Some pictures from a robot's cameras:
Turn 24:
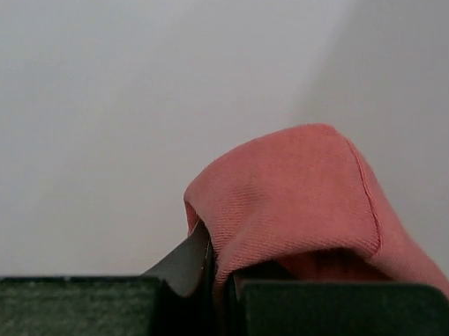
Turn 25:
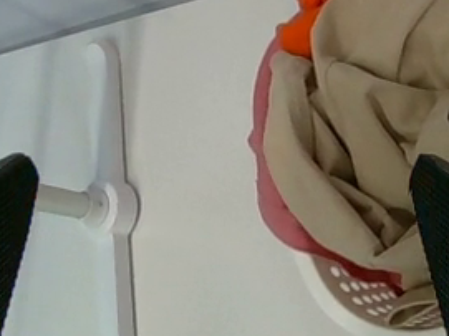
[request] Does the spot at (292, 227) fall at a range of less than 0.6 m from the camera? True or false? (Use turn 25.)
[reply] true
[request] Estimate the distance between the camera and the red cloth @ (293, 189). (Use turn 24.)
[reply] The depth is 0.098 m.
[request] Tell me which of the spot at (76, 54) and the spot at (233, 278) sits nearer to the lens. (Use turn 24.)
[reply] The closer one is the spot at (233, 278).
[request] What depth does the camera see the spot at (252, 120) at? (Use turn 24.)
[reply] I'd say 0.357 m.
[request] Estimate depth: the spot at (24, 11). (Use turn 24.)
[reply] Its depth is about 0.362 m.
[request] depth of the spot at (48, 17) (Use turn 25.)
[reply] Maybe 0.735 m.
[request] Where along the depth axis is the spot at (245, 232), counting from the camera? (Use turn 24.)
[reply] Somewhere near 0.094 m.
